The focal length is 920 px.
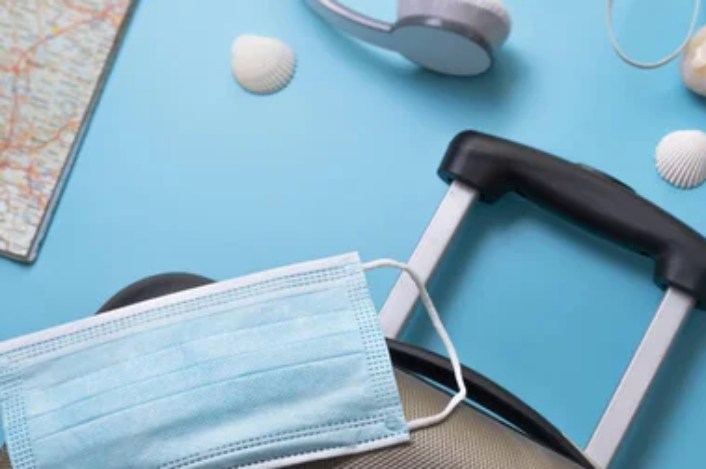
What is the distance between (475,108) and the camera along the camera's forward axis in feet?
2.33

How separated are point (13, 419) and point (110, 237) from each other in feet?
0.88

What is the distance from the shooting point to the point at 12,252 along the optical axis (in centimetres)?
74

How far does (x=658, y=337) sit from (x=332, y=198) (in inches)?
10.4

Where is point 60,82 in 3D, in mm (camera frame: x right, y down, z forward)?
(-234, -122, 753)

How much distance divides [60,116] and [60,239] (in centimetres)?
10

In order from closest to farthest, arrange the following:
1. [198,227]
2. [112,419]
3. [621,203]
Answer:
[112,419] → [621,203] → [198,227]

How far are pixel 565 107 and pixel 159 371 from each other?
1.24 feet

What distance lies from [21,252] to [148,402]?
0.31 metres

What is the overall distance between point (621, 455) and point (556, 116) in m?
0.26

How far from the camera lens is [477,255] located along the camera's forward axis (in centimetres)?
69

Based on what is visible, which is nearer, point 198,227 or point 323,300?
point 323,300

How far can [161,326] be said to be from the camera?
49cm

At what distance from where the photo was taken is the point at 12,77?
76cm

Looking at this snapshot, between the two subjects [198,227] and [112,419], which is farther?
[198,227]

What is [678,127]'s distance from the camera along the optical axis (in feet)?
2.24

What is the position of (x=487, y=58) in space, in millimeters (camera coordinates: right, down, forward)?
(97, -127, 661)

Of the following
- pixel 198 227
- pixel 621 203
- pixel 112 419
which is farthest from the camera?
pixel 198 227

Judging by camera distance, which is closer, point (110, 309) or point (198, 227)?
point (110, 309)

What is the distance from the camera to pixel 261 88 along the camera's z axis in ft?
2.39

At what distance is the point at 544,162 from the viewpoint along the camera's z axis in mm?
631

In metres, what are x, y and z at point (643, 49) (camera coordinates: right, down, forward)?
(0.22, -0.14, 0.69)

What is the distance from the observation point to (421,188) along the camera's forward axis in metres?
0.71
